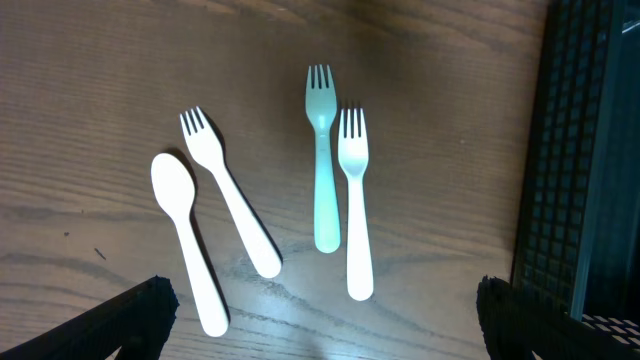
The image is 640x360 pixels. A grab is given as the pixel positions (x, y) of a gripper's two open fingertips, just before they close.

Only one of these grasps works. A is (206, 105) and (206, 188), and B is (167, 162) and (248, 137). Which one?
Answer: B

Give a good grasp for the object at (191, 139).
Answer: [[180, 157], [232, 136]]

